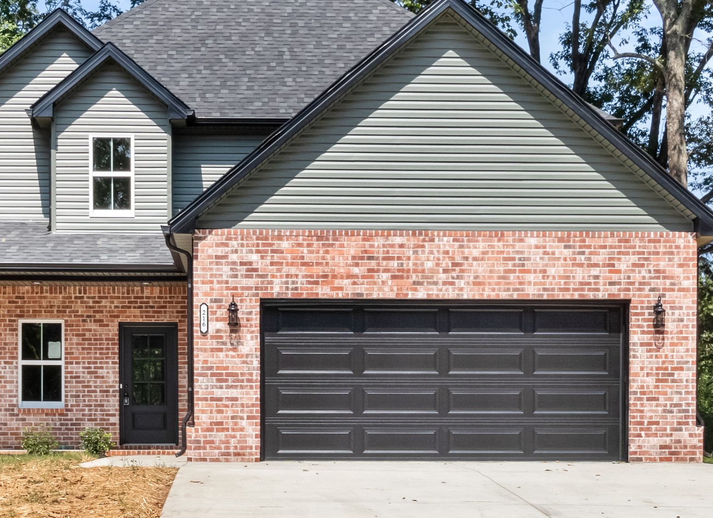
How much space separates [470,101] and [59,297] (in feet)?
26.0

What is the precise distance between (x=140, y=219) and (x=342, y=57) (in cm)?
533

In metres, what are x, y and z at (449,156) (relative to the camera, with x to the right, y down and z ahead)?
(1.38, -1.53, 15.05)

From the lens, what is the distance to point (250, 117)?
18218 millimetres

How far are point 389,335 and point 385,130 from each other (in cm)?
304

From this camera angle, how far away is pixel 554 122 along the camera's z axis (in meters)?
15.1

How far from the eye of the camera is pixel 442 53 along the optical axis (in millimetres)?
15036

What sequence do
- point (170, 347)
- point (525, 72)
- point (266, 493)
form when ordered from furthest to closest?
1. point (170, 347)
2. point (525, 72)
3. point (266, 493)

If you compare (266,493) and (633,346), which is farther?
(633,346)

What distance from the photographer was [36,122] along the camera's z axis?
1809 centimetres

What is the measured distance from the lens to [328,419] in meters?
15.0

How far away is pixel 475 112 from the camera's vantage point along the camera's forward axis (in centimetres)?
1506

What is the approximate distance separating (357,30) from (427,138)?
6.81m

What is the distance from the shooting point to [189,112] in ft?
58.0

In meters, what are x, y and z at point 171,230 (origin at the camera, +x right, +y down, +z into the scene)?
(-2.66, -0.40, 14.48)

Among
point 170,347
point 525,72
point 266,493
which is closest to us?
point 266,493

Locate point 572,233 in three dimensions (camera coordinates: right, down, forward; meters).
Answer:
(3.19, -0.39, 15.17)

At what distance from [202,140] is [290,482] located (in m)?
7.92

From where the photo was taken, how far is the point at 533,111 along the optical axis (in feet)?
49.6

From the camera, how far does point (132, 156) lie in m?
18.0

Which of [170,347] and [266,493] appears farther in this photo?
[170,347]

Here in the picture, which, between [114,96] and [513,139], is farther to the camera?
[114,96]

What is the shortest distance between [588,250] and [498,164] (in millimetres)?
1837
